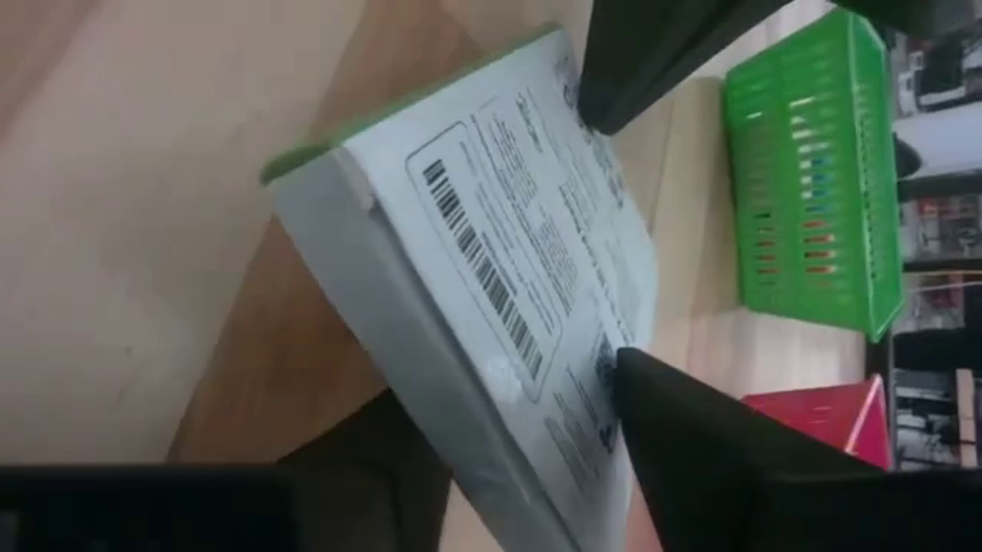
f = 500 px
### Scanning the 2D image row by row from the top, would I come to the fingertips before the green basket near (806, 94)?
no

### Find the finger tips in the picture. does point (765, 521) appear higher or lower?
lower

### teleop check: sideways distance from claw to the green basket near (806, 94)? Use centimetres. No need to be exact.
12 to the right

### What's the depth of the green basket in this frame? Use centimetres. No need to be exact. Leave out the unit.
20

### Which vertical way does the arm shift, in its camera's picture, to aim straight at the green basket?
up

